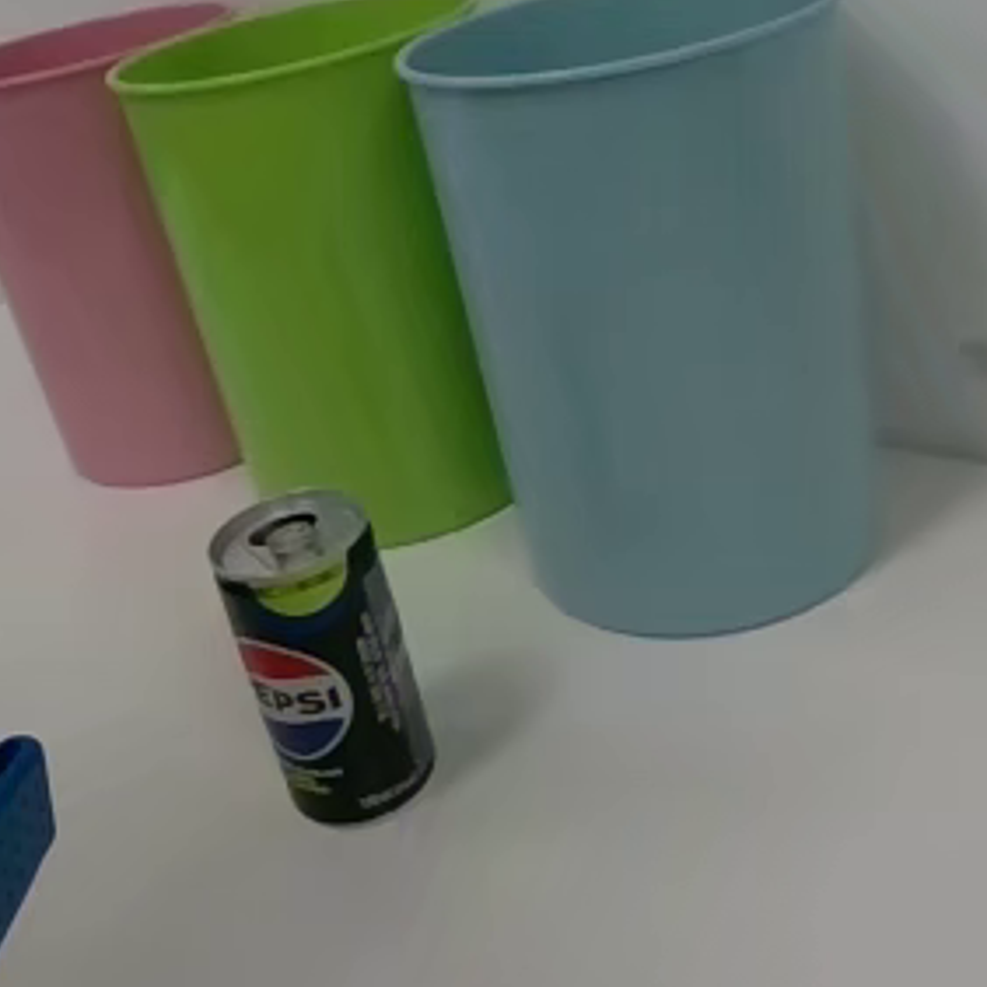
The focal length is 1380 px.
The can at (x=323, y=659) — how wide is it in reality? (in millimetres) 50
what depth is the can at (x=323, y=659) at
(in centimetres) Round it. 43
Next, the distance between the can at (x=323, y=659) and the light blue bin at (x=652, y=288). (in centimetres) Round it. 16
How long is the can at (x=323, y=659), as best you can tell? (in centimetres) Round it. 11
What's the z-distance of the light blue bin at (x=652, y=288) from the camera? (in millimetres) 470
